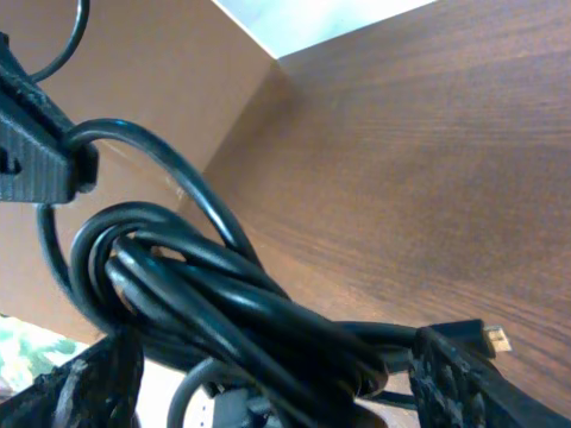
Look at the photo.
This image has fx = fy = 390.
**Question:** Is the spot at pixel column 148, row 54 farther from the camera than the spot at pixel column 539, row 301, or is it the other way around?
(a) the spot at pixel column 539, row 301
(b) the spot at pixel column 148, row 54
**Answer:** b

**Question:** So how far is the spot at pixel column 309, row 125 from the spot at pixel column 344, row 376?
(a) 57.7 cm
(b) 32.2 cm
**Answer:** a

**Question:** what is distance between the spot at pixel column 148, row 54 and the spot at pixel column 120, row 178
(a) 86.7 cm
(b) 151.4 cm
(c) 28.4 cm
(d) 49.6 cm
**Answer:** c

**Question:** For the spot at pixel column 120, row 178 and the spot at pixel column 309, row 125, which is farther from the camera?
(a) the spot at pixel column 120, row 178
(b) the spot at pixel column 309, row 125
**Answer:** a

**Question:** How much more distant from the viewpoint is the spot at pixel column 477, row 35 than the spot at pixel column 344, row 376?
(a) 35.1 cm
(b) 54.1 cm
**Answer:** a

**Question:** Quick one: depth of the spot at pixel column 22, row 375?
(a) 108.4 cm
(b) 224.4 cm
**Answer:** b

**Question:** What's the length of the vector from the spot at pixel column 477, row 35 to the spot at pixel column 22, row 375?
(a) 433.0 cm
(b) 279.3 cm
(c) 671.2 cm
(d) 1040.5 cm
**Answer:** b

